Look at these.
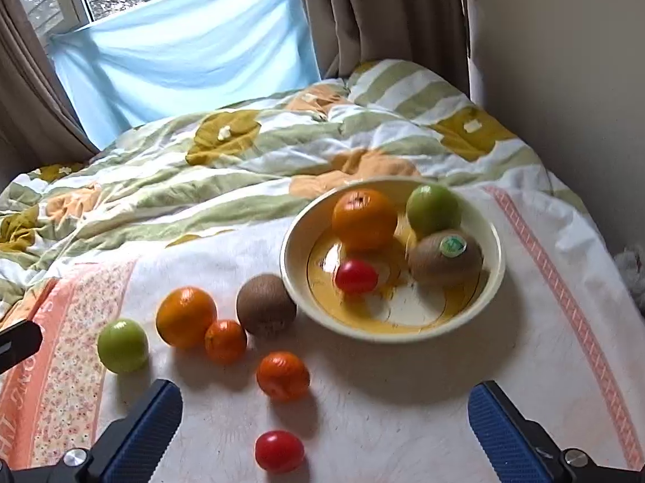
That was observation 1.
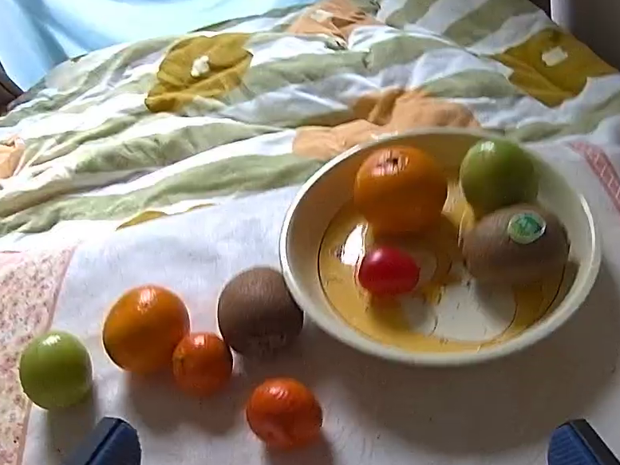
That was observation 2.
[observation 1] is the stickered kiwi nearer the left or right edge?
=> right
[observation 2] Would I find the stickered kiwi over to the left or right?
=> right
